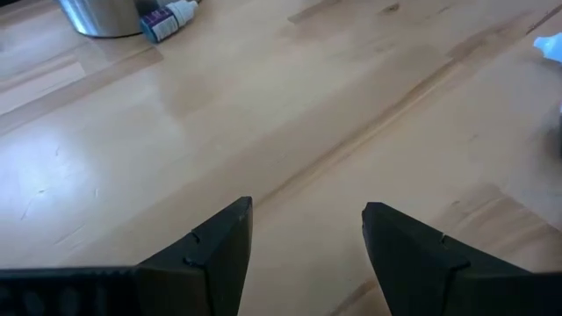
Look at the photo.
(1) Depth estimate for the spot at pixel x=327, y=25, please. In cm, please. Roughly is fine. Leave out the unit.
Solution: 21
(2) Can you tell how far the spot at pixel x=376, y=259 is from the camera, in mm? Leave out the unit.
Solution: 93
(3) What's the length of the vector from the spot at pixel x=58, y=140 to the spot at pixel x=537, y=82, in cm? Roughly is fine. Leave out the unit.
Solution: 28
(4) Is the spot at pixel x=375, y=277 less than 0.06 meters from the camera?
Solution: Nope
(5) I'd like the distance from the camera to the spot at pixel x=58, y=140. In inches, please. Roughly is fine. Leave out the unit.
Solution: 7
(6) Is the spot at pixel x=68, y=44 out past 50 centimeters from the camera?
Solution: Nope
